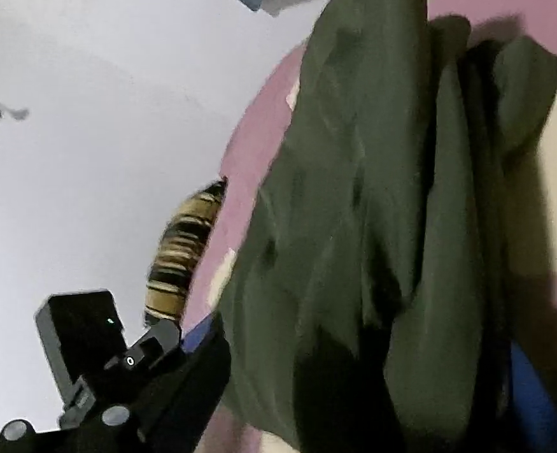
lens-to-pixel [177, 185] distance - 1.40 m
measured depth of pixel [74, 197] - 1.26 m
d(pixel [97, 57], pixel [58, 140]) - 0.35 m
